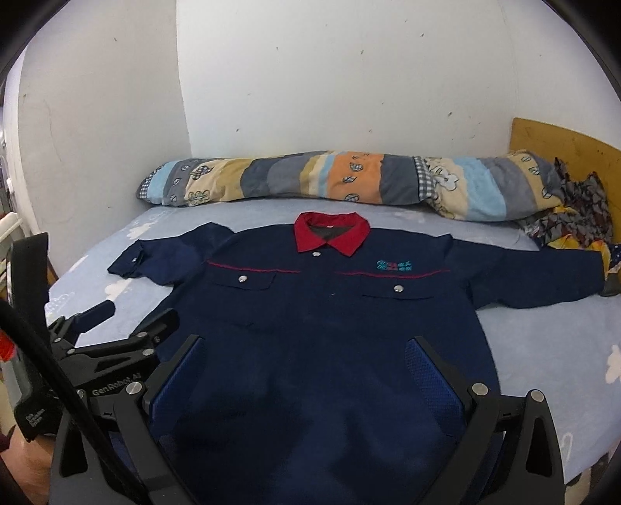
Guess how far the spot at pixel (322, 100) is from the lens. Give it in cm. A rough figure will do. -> 102 cm or so.
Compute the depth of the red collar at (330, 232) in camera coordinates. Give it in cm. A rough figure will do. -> Close to 56 cm.
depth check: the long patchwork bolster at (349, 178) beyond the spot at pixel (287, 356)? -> Yes
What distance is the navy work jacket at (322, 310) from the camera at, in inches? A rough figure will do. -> About 14 in.
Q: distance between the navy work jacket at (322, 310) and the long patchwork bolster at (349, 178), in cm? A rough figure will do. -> It's about 50 cm.
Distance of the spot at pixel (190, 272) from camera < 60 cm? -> Yes
